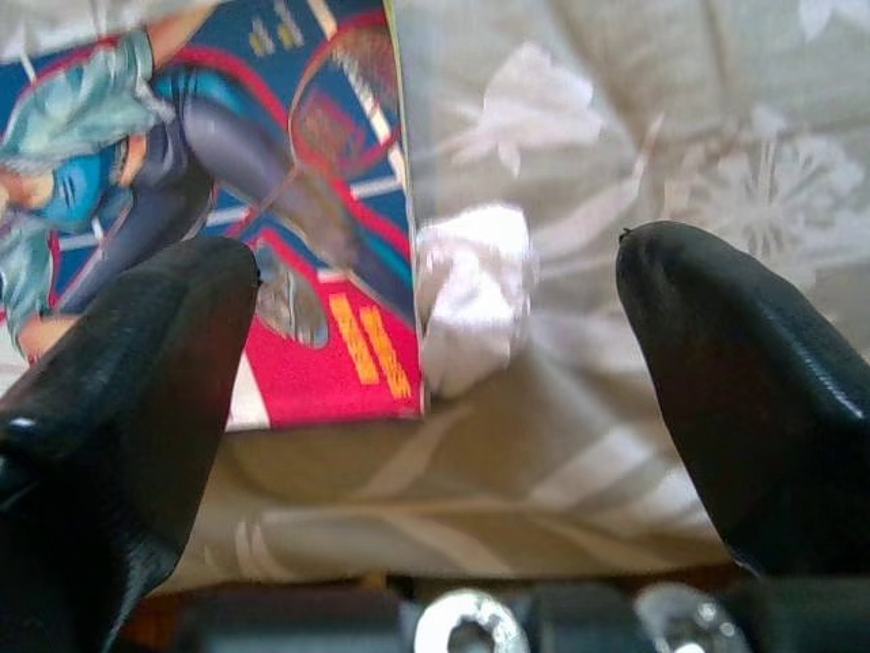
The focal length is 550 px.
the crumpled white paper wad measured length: 2.0 inches.
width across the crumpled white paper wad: 1.2 inches.
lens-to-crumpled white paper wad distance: 6.2 inches.
